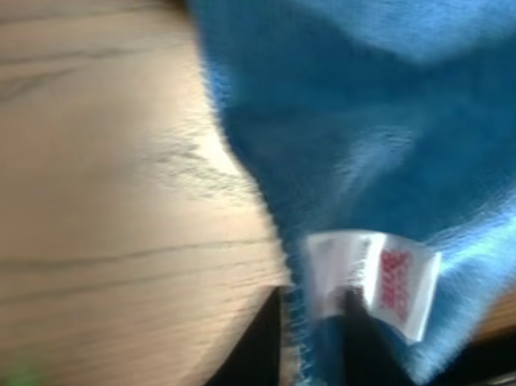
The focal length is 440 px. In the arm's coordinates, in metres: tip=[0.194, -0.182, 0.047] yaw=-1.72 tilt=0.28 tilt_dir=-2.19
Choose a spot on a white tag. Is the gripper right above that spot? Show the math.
White tag: at (382, 281)
Where the gripper would land: (260, 156)
Offset right in the image ≈ 0.018 m
Offset up in the image ≈ 0.005 m (as if seen from straight overhead; perspective puts the point's pixel below the landing spot)
Image right, in the arm's axes = (cos(yaw), sin(yaw)) = (cos(-1.72), sin(-1.72)) = (-0.149, -0.989)
Image up, in the arm's axes = (-sin(yaw), cos(yaw)) = (0.989, -0.149)
Move = offset right × image right + offset up × image up = 0.018 × (-0.149, -0.989) + 0.005 × (0.989, -0.149) = (0.002, -0.019) m
Target = tip + move = (0.194, -0.182) + (0.002, -0.019) = (0.196, -0.201) m
Distance to move = √(0.002² + (-0.019)²) = 0.019 m
Lined up (within 0.02 m)? 0.019 < 0.02, so yes
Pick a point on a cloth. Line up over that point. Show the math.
Cloth: at (463, 58)
Where the gripper would land: (260, 156)
Offset right in the image ≈ 0.063 m
Offset up in the image ≈ 0.033 m
Image right, in the arm's axes = (cos(yaw), sin(yaw)) = (cos(-1.72), sin(-1.72)) = (-0.149, -0.989)
Image up, in the arm's axes = (-sin(yaw), cos(yaw)) = (0.989, -0.149)
Move = offset right × image right + offset up × image up = 0.063 × (-0.149, -0.989) + 0.033 × (0.989, -0.149) = (0.023, -0.067) m
Target = tip + move = (0.194, -0.182) + (0.023, -0.067) = (0.217, -0.249) m
Distance to move = √(0.023² + (-0.067)²) = 0.071 m
Lined up before the move (within 0.02 m)? 0.071 ≥ 0.02, so no
